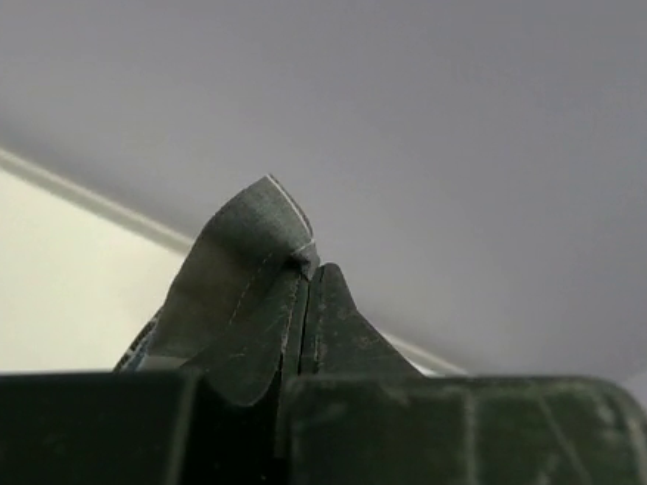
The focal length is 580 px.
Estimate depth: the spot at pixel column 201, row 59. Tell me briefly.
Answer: I'd estimate 21.7 in.
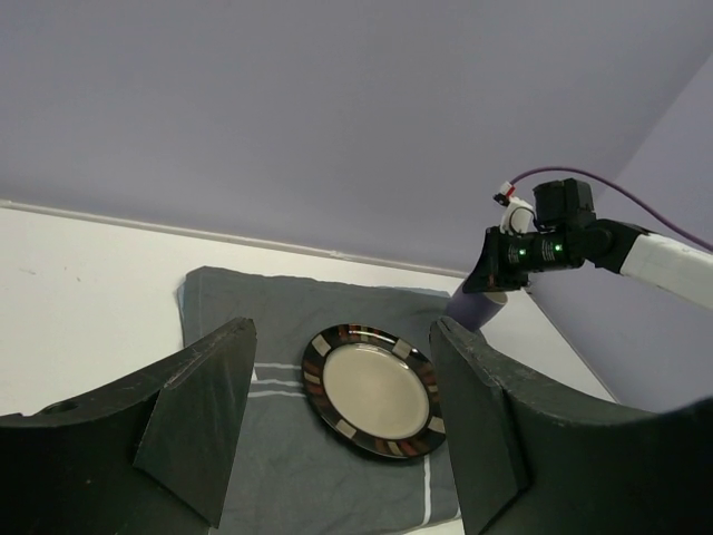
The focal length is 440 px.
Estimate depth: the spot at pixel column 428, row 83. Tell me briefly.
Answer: I'd estimate 28.1 in.
